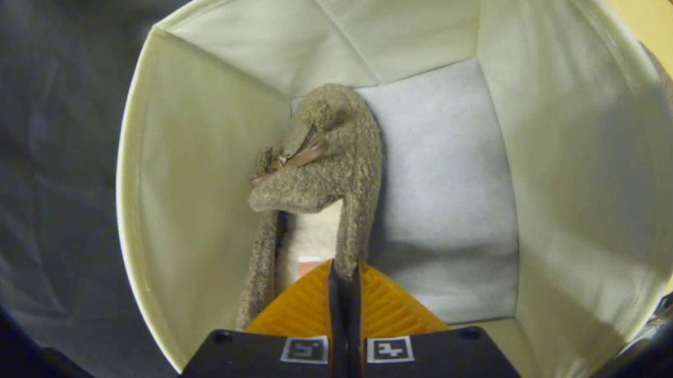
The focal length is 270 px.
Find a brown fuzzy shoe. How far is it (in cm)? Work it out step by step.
Pixel: (321, 170)
Edges: (250, 203), (373, 215)
Apparent span = sqrt((373 - 250)^2 + (215 - 203)^2) = 124 px
Real span: about 7.1 cm
Distance from the camera = focal length * real span / apparent span = 270 * 7.1 / 124 = 15.5 cm
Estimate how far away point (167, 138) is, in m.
0.118
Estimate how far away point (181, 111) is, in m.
0.128
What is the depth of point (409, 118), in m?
0.204
